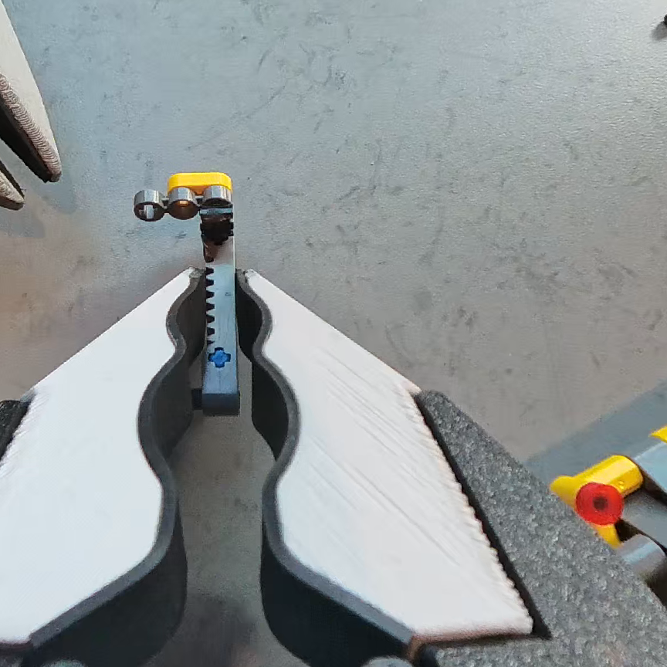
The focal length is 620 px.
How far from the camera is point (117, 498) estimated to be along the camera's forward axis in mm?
75

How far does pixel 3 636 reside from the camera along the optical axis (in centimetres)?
5.7

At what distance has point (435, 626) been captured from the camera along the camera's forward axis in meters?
0.067

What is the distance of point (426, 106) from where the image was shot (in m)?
0.186

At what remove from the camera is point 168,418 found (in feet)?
0.331

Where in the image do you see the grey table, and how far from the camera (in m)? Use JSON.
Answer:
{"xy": [329, 81], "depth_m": 0.184}

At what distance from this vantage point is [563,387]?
166mm

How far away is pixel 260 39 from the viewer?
186 millimetres

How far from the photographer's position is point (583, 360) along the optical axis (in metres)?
0.169

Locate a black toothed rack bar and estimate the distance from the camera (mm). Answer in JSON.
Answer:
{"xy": [221, 346], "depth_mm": 134}
